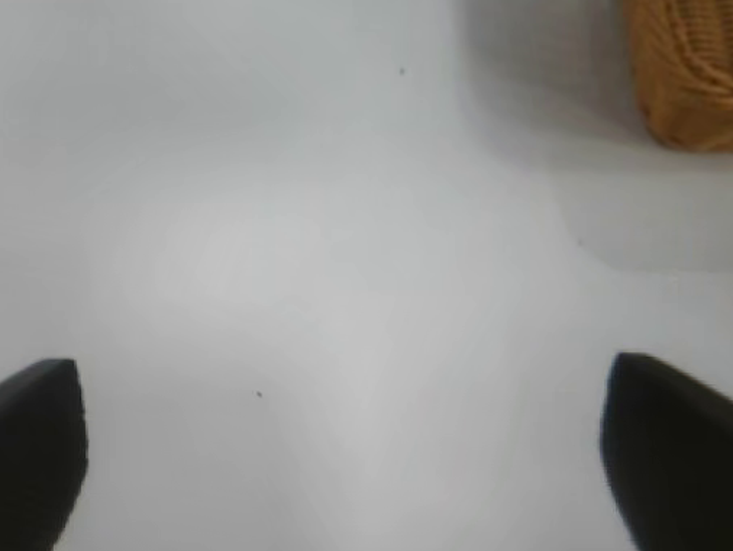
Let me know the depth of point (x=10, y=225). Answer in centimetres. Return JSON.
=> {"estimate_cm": 37.2}
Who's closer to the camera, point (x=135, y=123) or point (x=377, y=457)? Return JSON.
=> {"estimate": "point (x=377, y=457)"}
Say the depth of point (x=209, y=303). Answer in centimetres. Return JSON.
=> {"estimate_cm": 36.6}
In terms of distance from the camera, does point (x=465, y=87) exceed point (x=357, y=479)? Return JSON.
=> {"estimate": true}
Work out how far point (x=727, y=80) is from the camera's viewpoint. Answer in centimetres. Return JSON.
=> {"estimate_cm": 32.9}
